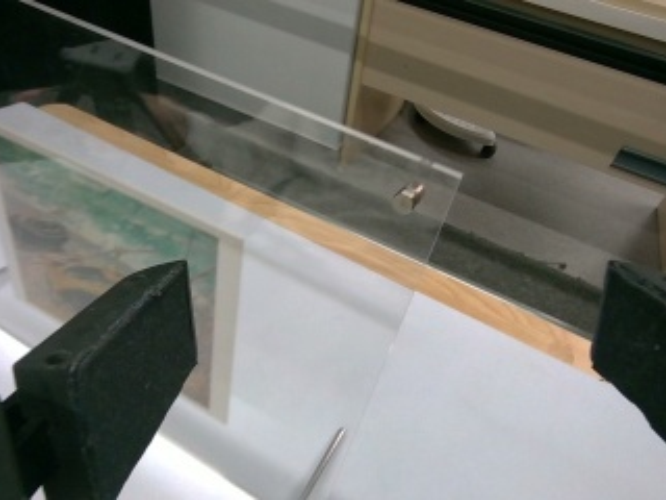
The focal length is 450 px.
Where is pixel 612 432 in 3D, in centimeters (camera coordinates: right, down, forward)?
(22.0, 14.3, 34.2)

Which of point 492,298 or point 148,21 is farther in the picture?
point 148,21

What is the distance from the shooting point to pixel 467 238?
1444 millimetres

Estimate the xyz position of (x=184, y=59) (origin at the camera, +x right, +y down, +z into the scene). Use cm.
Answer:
(-54.0, -69.5, 167.0)

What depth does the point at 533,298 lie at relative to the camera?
1292 mm

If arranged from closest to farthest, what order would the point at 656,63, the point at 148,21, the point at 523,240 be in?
the point at 656,63, the point at 148,21, the point at 523,240

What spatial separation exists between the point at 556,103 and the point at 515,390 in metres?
1.067

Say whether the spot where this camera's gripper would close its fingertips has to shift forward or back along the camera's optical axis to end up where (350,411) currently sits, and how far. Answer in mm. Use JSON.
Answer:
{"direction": "forward", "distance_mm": 202}

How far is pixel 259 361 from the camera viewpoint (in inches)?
12.31

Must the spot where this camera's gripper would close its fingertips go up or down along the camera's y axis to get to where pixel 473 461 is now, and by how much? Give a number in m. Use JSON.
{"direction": "down", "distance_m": 0.143}

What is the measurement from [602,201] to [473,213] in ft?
1.902

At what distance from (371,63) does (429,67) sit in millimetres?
184

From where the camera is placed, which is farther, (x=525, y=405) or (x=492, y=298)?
(x=492, y=298)

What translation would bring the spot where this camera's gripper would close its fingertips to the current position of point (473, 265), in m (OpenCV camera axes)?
(0.415, 0.041, 1.250)

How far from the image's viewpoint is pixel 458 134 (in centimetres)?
177.7

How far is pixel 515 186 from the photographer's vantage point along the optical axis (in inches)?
66.44

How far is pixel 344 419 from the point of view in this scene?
0.321 metres

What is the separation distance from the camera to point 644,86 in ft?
3.486

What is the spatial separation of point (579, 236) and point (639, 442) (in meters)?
1.351

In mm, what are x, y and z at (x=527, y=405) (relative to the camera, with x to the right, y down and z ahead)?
(155, 123, 352)

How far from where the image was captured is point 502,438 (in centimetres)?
33.0

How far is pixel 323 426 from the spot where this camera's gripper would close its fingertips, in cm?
24.1

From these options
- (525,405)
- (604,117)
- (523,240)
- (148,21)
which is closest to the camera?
(525,405)

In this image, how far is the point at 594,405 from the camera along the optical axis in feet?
1.175

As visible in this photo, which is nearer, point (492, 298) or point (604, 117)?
point (492, 298)

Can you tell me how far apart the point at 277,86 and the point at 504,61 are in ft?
2.424

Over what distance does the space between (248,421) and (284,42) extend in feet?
4.486
